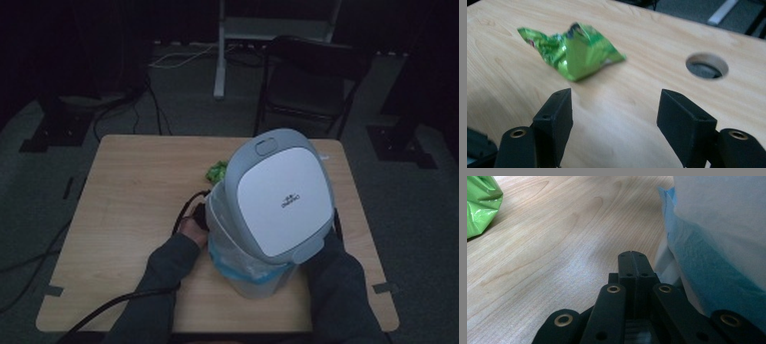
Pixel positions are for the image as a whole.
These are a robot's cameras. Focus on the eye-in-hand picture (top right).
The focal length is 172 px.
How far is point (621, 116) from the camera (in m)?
0.195
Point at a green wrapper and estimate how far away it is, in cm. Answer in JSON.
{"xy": [574, 49], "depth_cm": 18.5}
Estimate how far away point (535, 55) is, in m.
0.282
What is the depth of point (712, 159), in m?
0.069
